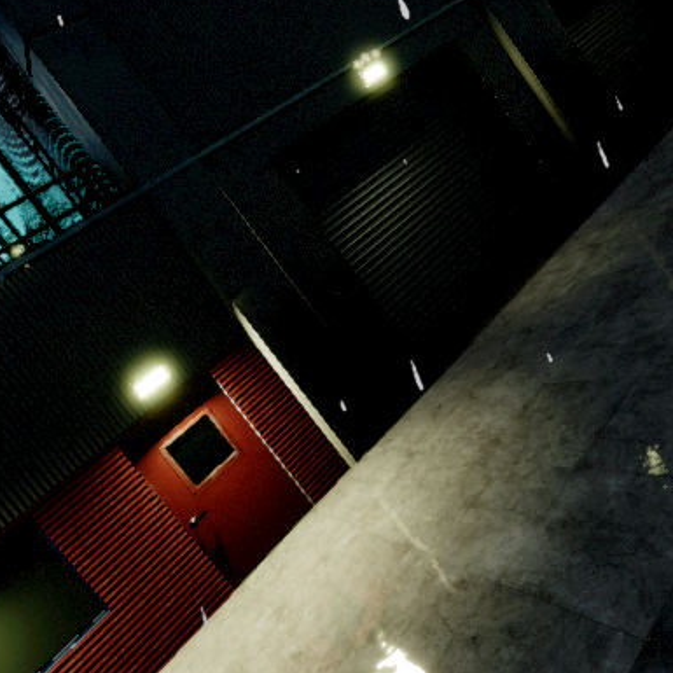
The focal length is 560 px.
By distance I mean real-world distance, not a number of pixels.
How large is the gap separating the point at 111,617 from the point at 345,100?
828 centimetres

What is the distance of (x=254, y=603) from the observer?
22.4 ft

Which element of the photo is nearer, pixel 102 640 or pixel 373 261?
pixel 102 640

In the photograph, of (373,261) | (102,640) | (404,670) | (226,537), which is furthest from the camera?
(373,261)

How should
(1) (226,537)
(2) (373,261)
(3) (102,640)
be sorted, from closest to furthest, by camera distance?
(3) (102,640) < (1) (226,537) < (2) (373,261)

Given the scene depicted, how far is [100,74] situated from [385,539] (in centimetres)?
702

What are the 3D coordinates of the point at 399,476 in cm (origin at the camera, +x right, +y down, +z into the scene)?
(75, 169, 715)

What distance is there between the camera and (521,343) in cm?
811

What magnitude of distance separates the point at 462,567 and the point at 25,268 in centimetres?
603

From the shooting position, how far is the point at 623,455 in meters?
4.91

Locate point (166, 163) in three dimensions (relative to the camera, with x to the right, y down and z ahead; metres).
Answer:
(-2.42, -2.47, 7.61)

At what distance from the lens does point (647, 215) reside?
358 inches

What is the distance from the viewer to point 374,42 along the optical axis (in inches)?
383

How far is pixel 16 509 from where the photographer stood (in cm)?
660

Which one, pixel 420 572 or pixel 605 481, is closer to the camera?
pixel 605 481

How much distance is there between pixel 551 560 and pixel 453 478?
6.18 feet

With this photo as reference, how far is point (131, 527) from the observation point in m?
7.12

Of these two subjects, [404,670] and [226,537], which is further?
[226,537]

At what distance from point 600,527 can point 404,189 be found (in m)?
6.95

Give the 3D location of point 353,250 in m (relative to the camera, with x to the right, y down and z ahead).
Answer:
(0.27, -1.48, 9.38)

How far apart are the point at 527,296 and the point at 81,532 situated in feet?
24.6

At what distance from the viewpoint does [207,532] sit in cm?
762

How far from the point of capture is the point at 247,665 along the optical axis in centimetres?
589
